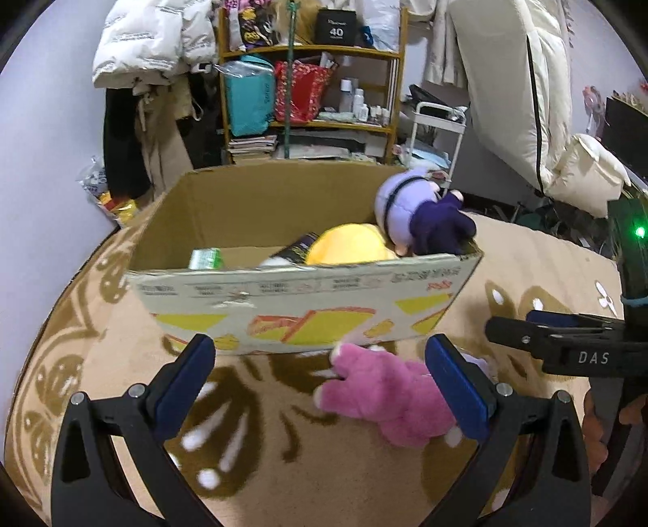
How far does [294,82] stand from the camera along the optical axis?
733mm

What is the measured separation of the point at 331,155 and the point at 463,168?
0.781m

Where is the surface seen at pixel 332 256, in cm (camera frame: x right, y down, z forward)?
(1.0, -0.7, 20.6)

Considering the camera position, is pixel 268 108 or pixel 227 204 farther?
pixel 268 108

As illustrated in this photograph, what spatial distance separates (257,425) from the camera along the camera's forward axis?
0.534 ft

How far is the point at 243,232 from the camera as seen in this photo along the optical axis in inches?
10.93

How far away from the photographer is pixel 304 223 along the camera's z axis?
0.281 meters

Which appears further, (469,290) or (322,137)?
(322,137)

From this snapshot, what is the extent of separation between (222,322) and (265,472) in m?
0.121

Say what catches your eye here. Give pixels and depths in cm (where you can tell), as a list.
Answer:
- yellow plush [348,247]: 19.8 cm
- cardboard box [308,300]: 15.2 cm
- pink plush [381,393]: 15.3 cm
- cream padded chair [527,89]
- wooden shelf [343,125]: 85.6 cm
- purple doll [417,211]: 18.3 cm

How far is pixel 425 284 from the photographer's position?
0.160 m

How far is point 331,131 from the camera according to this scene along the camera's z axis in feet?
3.021

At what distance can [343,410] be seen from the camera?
16.1 centimetres

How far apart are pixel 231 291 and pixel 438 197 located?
0.174 metres

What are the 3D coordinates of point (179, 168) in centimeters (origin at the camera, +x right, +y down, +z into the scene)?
(-58.5, -39.5, 86.0)

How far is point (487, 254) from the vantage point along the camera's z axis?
0.329 metres

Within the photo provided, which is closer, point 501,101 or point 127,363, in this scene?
point 127,363

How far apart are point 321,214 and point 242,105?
0.769 metres
